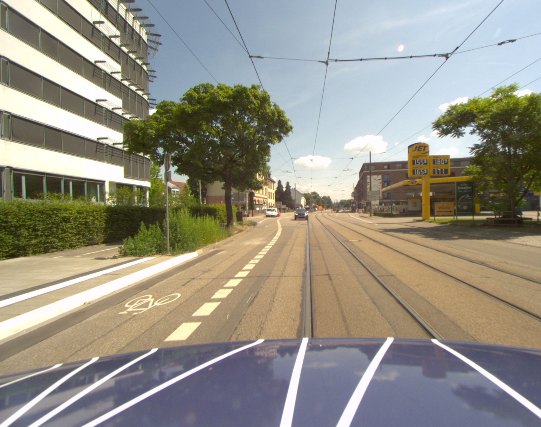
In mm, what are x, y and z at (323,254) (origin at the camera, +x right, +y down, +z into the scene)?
(1906, 1435, 8548)

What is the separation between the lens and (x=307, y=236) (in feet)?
46.0

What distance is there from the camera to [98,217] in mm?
11942

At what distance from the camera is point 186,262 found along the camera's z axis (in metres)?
8.64

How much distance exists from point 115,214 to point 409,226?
19917 millimetres

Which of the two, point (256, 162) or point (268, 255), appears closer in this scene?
point (268, 255)

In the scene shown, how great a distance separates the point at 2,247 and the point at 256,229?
551 inches

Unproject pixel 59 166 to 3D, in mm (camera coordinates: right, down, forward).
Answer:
(-14098, -3214, 19483)

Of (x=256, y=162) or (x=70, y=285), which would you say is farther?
(x=256, y=162)

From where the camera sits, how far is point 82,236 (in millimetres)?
11207

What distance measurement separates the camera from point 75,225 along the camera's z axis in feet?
35.8

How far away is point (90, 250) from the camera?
37.5ft

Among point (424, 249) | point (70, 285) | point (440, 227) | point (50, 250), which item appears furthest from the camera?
point (440, 227)

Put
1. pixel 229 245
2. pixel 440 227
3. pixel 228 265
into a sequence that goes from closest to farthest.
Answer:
1. pixel 228 265
2. pixel 229 245
3. pixel 440 227

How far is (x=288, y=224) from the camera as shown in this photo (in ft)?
82.3

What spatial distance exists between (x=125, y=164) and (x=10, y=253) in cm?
1848

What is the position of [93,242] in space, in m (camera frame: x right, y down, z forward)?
(-7.23, 1.24, 11.75)

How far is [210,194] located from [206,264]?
6085 centimetres

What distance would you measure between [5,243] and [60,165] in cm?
1319

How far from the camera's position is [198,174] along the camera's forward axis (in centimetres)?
1463

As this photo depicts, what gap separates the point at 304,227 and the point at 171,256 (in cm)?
1555

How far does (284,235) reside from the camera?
15794 millimetres

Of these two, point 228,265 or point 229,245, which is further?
point 229,245
